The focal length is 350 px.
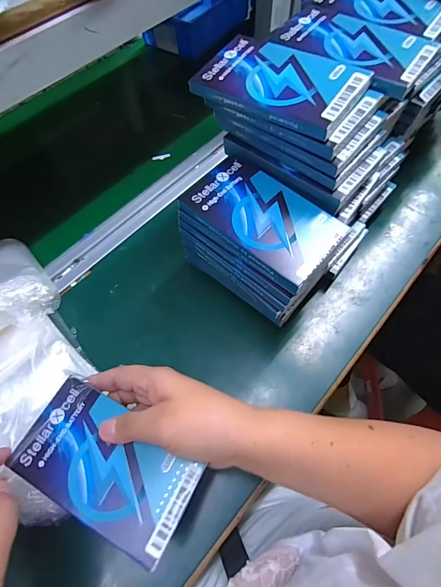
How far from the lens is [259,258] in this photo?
11.50 inches

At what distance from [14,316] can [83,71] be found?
50.7 cm

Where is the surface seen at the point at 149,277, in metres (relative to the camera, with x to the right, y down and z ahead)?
(-0.084, -0.019, 0.418)

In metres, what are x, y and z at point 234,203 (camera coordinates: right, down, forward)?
(0.013, -0.080, 0.311)

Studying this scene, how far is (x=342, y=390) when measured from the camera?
971 millimetres

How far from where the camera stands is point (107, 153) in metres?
0.798

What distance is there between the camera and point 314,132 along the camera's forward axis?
27.1 centimetres

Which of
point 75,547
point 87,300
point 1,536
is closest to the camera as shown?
point 1,536

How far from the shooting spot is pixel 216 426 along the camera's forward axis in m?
0.243

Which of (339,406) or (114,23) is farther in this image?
(339,406)

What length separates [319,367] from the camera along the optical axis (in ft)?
1.184

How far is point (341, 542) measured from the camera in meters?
0.250

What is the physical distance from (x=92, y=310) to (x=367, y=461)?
30.6 centimetres

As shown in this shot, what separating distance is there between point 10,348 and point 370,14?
0.477m

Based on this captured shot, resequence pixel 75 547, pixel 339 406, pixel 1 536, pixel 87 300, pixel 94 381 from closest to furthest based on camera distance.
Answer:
pixel 1 536 → pixel 94 381 → pixel 75 547 → pixel 87 300 → pixel 339 406

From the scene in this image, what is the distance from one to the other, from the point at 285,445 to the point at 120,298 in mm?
245

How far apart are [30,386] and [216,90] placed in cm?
31.8

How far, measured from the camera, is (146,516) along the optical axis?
24.2cm

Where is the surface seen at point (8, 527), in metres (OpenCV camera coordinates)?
(-0.139, 0.154, 0.231)

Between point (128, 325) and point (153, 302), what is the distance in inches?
1.47

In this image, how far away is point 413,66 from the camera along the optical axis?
11.58 inches

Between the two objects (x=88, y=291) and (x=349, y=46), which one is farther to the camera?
(x=88, y=291)

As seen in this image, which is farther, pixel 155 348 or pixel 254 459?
pixel 155 348
